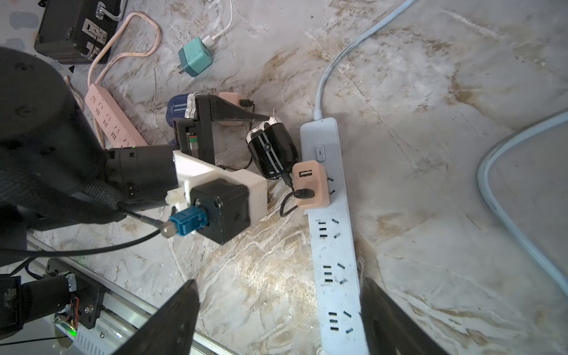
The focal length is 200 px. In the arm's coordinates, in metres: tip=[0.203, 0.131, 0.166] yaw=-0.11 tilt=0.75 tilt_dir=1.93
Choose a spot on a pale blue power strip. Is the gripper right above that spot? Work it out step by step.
Pale blue power strip: at (333, 252)
Where the gripper would land: (327, 250)
Offset right in the image: about 0.007 m
Offset up in the image: about -0.001 m
Image right, in the arm's axes = (cos(yaw), sin(yaw)) = (cos(-0.11), sin(-0.11)) = (0.994, -0.110)
Image up, in the arm's axes = (-sin(yaw), cos(yaw)) = (0.110, 0.994)
Move = offset right * image right + offset up * image up = 0.007 * (0.994, -0.110) + (-0.001) * (0.110, 0.994) = (0.007, -0.002) m
Target = tip + move = (0.203, 0.131) + (0.007, -0.002) = (0.210, 0.129) m
Length of the move = sqrt(0.007^2 + (-0.002)^2) = 0.007 m
Lined up (within 0.02 m)? 0.007 < 0.02, so yes
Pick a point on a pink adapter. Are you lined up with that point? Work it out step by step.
Pink adapter: at (310, 184)
Where the gripper would land: (327, 250)
Offset right in the image: about -0.003 m
Offset up in the image: about 0.059 m
Image right, in the arm's axes = (cos(yaw), sin(yaw)) = (cos(-0.11), sin(-0.11)) = (0.994, -0.110)
Image up, in the arm's axes = (-sin(yaw), cos(yaw)) = (0.110, 0.994)
Move = offset right * image right + offset up * image up = -0.003 * (0.994, -0.110) + 0.059 * (0.110, 0.994) = (0.004, 0.059) m
Target = tip + move = (0.203, 0.131) + (0.004, 0.059) = (0.207, 0.190) m
Length of the move = sqrt(0.004^2 + 0.059^2) = 0.059 m
Lined up (within 0.02 m)? 0.059 >= 0.02, so no
